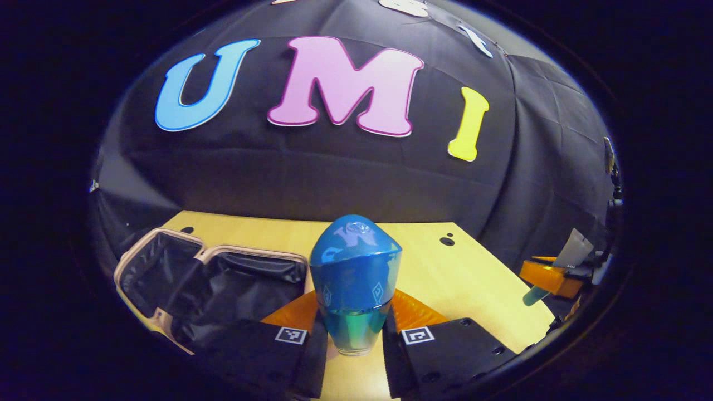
Question: The spot at (233, 208) is how far from the camera? Give it in m. Answer in a sentence.
Answer: The distance from the camera to the spot at (233, 208) is 0.441 meters.

Question: Where along the depth axis is the spot at (464, 96), counting from the camera? Give it in m. Answer in a sentence.
Answer: In camera coordinates, the spot at (464, 96) has a depth of 0.370 meters.

Question: please estimate depth for the spot at (206, 201)
Give it in m. Answer in a sentence.
Answer: Measured from the camera, the spot at (206, 201) is 0.408 meters away.

Question: If you measured straight from the spot at (206, 201) to the spot at (480, 267) with a ruler, what would you get? Give it in m. Answer in a sentence.
Answer: From the spot at (206, 201) to the spot at (480, 267) it is 0.868 meters.

